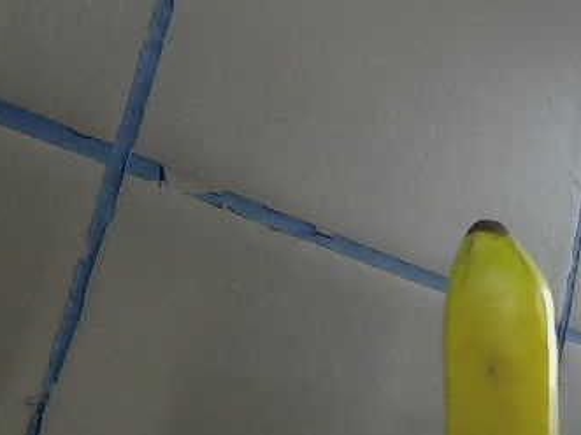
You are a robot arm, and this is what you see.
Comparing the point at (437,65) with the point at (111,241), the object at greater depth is the point at (437,65).
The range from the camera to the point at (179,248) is 40 centimetres.
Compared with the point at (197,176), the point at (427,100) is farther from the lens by 11 centimetres.
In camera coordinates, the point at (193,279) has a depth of 40 centimetres.
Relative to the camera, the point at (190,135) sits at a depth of 40 centimetres.
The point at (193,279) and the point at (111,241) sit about 5 centimetres from each other.
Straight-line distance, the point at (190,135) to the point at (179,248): 5 centimetres.
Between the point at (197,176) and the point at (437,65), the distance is 20 centimetres.
